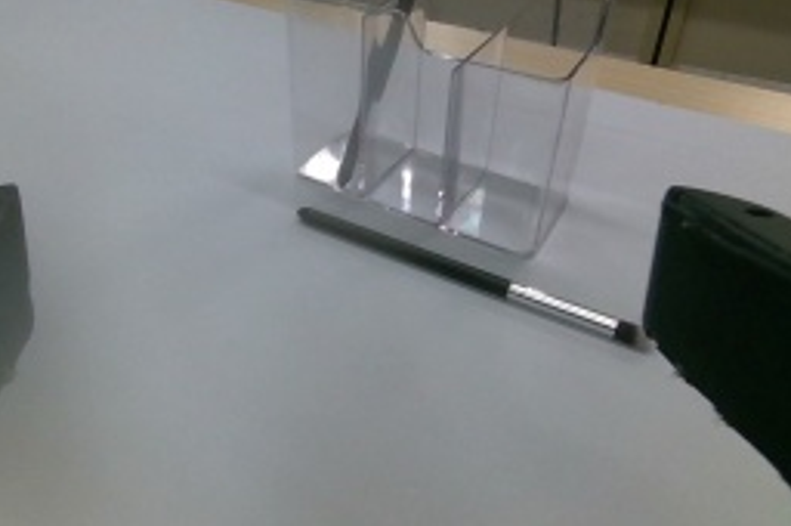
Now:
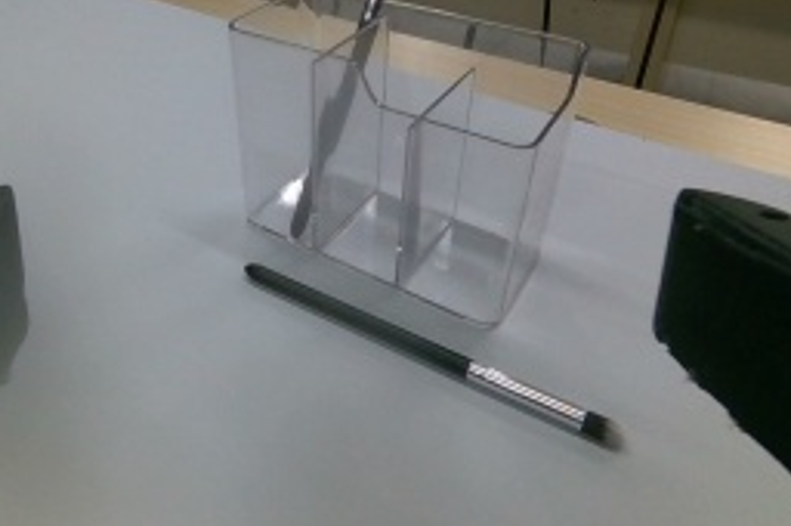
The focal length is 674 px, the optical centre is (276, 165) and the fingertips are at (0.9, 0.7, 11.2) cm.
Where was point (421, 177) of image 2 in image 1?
[462, 123]
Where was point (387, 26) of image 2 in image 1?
out of view
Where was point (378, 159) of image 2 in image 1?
[416, 116]
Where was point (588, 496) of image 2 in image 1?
[621, 388]
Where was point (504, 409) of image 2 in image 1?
[542, 321]
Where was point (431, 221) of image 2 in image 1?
[468, 169]
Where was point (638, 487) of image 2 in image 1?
[663, 383]
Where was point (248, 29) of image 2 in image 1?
out of view
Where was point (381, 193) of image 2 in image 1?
[418, 150]
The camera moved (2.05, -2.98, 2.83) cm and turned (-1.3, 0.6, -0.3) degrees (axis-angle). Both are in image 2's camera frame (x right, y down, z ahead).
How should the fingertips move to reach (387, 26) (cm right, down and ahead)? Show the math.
In image 1: out of view, so can't triangulate
Depth by eye ≈ 29.1 cm
Right of the camera = (x - centre x) × depth / focal length = (387 - 276) × 29.1 / 674 = 4.8 cm
Down from the camera = (y - centre y) × depth / focal length = (26 - 165) × 29.1 / 674 = -6.0 cm
From the fingertips = (right, down, depth) - fingertips = (4.8, -6.0, 29.1) - (0.9, 0.7, 11.2) = (3.9, -6.7, 17.9) cm
If I closed now, would that point be between the fingertips? no
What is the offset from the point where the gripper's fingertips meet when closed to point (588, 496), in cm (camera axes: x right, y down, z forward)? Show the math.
In image 1: (621, 388)
Lens distortion: small
With the camera's turn undone = (621, 388) rotated by (1.3, -0.6, 0.3) degrees = (609, 372)
Parallax in y = 372 - 496 = -124 px
Pixels from centre = 372 - 165 = 207 px
Depth = (focal length × move down - pixels from centre × move ahead) / parallax = (674 × (-2.98) - 207 × 2.83) / (-124) = (-2008.52 - 585.81) / (-124) = -2594.33 / (-124) = 20.9 cm
Right of the camera = (x - centre x) × depth / focal length = (588 - 276) × 20.9 / 674 = 9.7 cm
Down from the camera = (y - centre y) × depth / focal length = (496 - 165) × 20.9 / 674 = 10.3 cm
From the fingertips = (right, down, depth) - fingertips = (9.7, 10.3, 20.9) - (0.9, 0.7, 11.2) = (8.8, 9.6, 9.7) cm
If I closed now, would that point be between the fingertips? no
